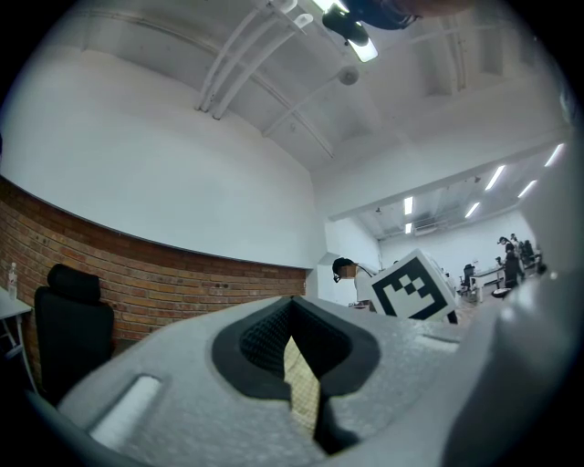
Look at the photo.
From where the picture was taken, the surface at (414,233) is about 16.2 ft away.
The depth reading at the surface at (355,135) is 6.0 ft.
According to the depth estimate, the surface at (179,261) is 2.7 ft from the camera.
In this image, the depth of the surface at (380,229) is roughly 16.5 ft.
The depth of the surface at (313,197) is 7.4 ft.
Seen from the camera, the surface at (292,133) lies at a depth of 5.6 ft.
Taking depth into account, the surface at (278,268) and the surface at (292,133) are 6.0 ft apart.
